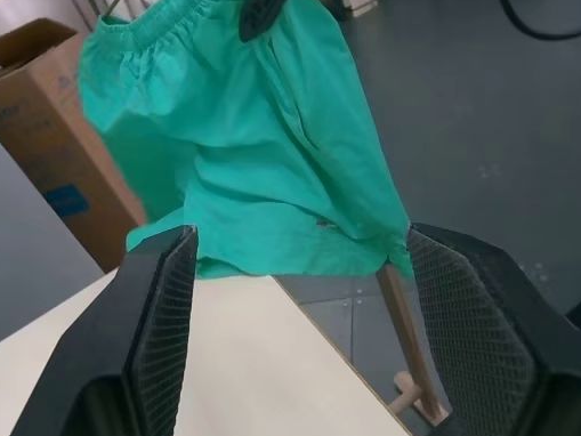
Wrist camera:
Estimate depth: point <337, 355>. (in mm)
321 mm

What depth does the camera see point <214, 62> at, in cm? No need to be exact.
38 cm

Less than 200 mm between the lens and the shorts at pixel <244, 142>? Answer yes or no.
No

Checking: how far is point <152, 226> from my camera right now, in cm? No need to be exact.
51 cm

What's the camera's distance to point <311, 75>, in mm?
377 mm

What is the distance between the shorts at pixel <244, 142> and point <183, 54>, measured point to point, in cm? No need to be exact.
9 cm

